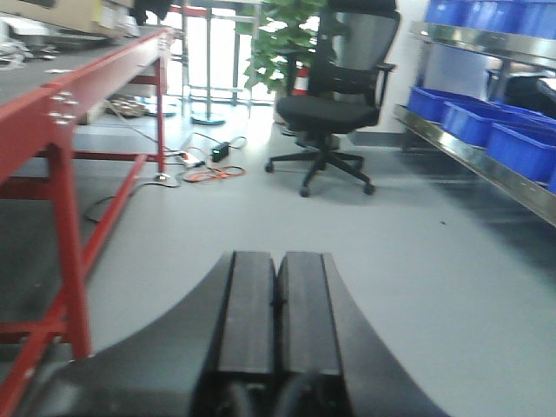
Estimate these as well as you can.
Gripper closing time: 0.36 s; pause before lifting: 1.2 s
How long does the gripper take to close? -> 0.36 s
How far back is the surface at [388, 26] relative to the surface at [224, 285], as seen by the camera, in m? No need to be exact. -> 2.3 metres.
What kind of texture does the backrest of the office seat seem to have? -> See-through mesh
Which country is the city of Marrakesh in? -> Marrakesh is in Morocco.
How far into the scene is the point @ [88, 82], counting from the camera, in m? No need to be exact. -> 1.0 metres.
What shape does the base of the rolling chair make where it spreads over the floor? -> A star shape
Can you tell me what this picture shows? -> It shows a workshop-like room with a grey floor, a red metal frame on the left, a black office chair at the back, blue bins on the right and a dark gripper in the foreground.
